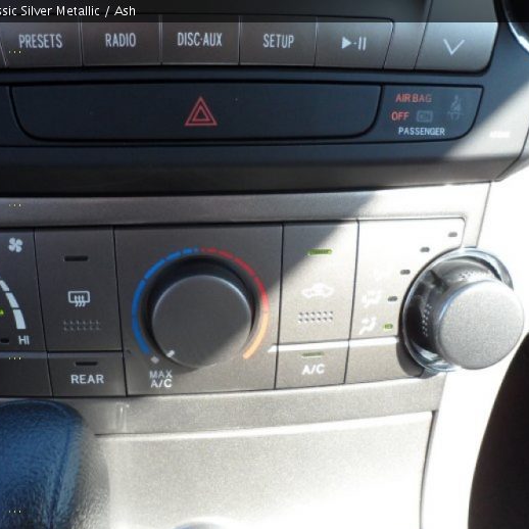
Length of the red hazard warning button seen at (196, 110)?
0.142 m.
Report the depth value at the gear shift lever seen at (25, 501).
0.352 m.
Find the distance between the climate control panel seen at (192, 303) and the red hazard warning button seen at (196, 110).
0.077 m.
